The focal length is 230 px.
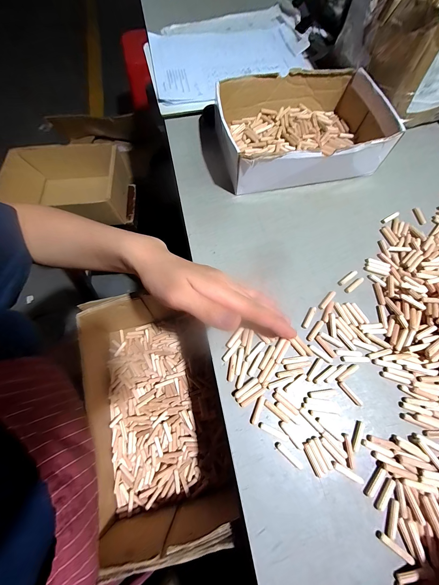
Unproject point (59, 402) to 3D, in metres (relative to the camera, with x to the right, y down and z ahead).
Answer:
(-0.158, 0.109, 0.229)

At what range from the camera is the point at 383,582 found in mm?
191

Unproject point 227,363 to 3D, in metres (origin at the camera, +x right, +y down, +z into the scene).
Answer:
(0.009, 0.080, 0.257)

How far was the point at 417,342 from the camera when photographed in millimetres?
255

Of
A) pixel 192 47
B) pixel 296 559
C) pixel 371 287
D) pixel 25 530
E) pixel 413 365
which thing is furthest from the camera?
pixel 192 47

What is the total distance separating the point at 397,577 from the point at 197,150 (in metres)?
0.546

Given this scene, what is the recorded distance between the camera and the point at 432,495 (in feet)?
0.682

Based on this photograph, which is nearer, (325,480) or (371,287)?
(325,480)

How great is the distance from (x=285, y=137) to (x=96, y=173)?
638 mm

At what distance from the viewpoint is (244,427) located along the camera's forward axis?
23.3 centimetres

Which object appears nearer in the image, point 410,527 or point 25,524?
point 25,524

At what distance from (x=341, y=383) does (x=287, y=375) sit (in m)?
0.059

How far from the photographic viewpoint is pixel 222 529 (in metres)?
0.236

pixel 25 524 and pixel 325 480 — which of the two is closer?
pixel 25 524

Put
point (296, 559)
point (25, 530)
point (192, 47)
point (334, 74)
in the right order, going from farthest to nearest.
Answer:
point (192, 47) > point (334, 74) > point (296, 559) > point (25, 530)

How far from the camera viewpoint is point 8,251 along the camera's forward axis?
259 mm

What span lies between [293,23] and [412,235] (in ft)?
1.773

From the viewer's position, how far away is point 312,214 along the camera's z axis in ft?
1.111

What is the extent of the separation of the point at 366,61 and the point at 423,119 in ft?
0.460

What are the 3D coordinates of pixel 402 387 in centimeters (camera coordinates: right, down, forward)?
(20.1, 10.4, 24.7)

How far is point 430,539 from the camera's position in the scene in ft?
0.639

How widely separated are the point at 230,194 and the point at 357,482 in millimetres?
370

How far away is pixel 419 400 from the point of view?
0.238m
